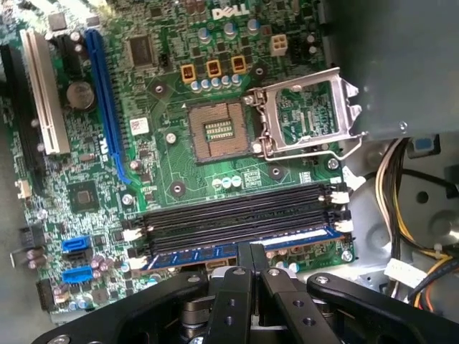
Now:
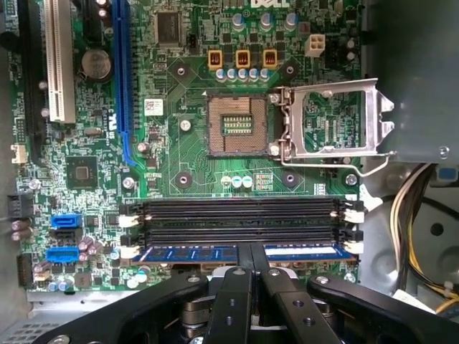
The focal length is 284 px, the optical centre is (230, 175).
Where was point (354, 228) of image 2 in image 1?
[343, 209]
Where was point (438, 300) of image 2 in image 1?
[430, 263]
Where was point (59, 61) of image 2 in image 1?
[46, 99]
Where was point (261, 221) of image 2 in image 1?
[255, 215]
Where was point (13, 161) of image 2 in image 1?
[19, 196]
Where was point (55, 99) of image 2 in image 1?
[48, 133]
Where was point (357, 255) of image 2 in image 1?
[349, 233]
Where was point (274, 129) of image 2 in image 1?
[253, 128]
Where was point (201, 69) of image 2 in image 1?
[178, 84]
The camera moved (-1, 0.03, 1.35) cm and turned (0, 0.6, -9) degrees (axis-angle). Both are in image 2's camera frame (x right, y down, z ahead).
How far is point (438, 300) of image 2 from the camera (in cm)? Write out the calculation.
Match in image 1: (430, 263)
Lens distortion: small
Without the rotation = (430, 263) rotated by (0, -0.6, 9) degrees = (410, 292)
Shift in x = 410 - 438 = -28 px
Pixels from centre = 410 - 230 = 180 px
Depth = (focal length * move right - pixels from centre * move ahead) / shift = (284 * (-1) - 180 * 1.35) / (-28) = (-284 - 243) / (-28) = -527 / (-28) = 18.8 cm
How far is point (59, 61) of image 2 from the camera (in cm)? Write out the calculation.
Match in image 1: (46, 99)
Lens distortion: small
Without the rotation = (46, 99) rotated by (0, -0.6, 9) degrees = (56, 70)
Shift in y = 70 - 61 = 9 px, too small to triangulate
Depth by eye: about 18.0 cm
